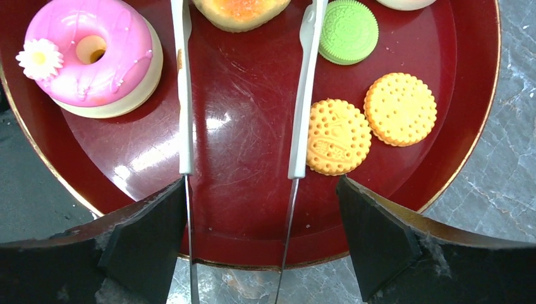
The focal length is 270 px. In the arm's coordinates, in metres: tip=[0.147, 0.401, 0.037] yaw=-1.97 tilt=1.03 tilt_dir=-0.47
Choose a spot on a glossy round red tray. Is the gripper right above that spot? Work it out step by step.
Glossy round red tray: at (110, 158)
Spot straight below the gripper: (260, 184)
Error right in the picture ≈ -0.091 m
Error up in the picture ≈ 0.016 m
Picture right, in the arm's axes = (cos(yaw), sin(yaw)) = (cos(-1.97), sin(-1.97)) = (-0.389, -0.921)
Picture up, in the arm's axes = (-sin(yaw), cos(yaw)) = (0.921, -0.389)
Move = error right × picture right + error up × picture up = -0.091 × (-0.389, -0.921) + 0.016 × (0.921, -0.389) = (0.050, 0.078) m
Goal = tip + move = (0.147, 0.401) + (0.050, 0.078) = (0.197, 0.479) m
Distance to move = √(0.050² + 0.078²) = 0.093 m
Lined up (within 0.02 m)? 0.093 ≥ 0.02, so no
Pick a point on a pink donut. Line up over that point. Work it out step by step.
Pink donut: at (90, 57)
Spot straight below the gripper: (260, 184)
Error right in the picture ≈ -0.099 m
Error up in the picture ≈ 0.071 m
Picture right, in the arm's axes = (cos(yaw), sin(yaw)) = (cos(-1.97), sin(-1.97)) = (-0.389, -0.921)
Picture up, in the arm's axes = (-sin(yaw), cos(yaw)) = (0.921, -0.389)
Move = error right × picture right + error up × picture up = -0.099 × (-0.389, -0.921) + 0.071 × (0.921, -0.389) = (0.104, 0.064) m
Goal = tip + move = (0.147, 0.401) + (0.104, 0.064) = (0.251, 0.465) m
Distance to move = √(0.104² + 0.064²) = 0.122 m
Already lined up (within 0.02 m)? 0.122 ≥ 0.02, so no
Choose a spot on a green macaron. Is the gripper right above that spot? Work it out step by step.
Green macaron: at (351, 31)
Spot straight below the gripper: (260, 184)
Error right in the picture ≈ 0.060 m
Error up in the picture ≈ 0.100 m
Picture right, in the arm's axes = (cos(yaw), sin(yaw)) = (cos(-1.97), sin(-1.97)) = (-0.389, -0.921)
Picture up, in the arm's axes = (-sin(yaw), cos(yaw)) = (0.921, -0.389)
Move = error right × picture right + error up × picture up = 0.060 × (-0.389, -0.921) + 0.100 × (0.921, -0.389) = (0.069, -0.094) m
Goal = tip + move = (0.147, 0.401) + (0.069, -0.094) = (0.216, 0.307) m
Distance to move = √(0.069² + (-0.094)²) = 0.117 m
Lined up (within 0.02 m)? 0.117 ≥ 0.02, so no
